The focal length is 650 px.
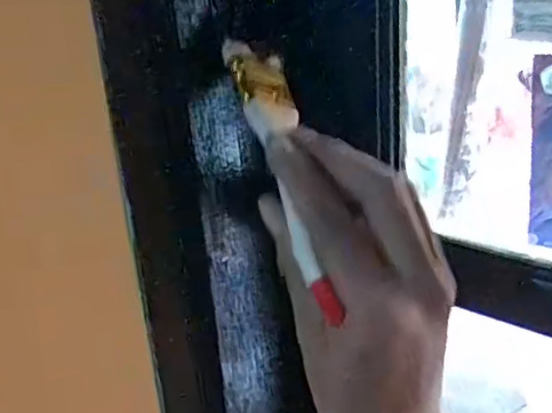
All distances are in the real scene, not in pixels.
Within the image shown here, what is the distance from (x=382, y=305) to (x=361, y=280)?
1.2 cm

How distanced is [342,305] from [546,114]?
12.3 centimetres

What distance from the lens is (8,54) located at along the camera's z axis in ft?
2.731

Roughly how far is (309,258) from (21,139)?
70.2 cm

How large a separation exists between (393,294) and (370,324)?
0.014 metres

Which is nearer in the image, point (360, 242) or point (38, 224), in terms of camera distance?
point (360, 242)

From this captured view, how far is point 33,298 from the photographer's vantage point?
874 millimetres

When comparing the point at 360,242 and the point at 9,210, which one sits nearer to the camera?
the point at 360,242

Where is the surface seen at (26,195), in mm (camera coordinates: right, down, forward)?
(-333, -14, 868)

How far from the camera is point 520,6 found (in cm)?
27.1

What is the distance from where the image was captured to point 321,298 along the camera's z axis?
25.6 cm

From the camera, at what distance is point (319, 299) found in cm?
25.7

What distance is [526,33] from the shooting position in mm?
274

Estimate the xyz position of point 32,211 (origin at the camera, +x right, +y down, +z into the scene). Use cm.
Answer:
(-32.8, 0.7, 87.6)

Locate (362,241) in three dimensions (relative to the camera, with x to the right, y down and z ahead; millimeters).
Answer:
(34, 14, 255)

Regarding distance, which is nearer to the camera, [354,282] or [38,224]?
[354,282]

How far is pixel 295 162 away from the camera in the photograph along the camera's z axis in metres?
0.267

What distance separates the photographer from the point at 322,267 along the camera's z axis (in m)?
0.254

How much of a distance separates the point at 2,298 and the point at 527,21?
0.772 m

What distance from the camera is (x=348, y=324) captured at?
25.1 cm
